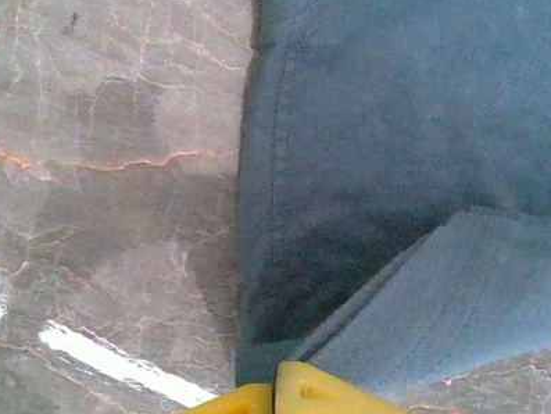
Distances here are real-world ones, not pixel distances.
**Question:** How far is pixel (433,107) to pixel (382,45)?
**Answer:** 38 millimeters

**Question:** Find the distance between pixel (292,22) and the camera.
**Answer:** 222 millimeters

**Question:** Please tell me the depth of pixel (472,15) as seen from the camera.
**Answer:** 245 millimeters

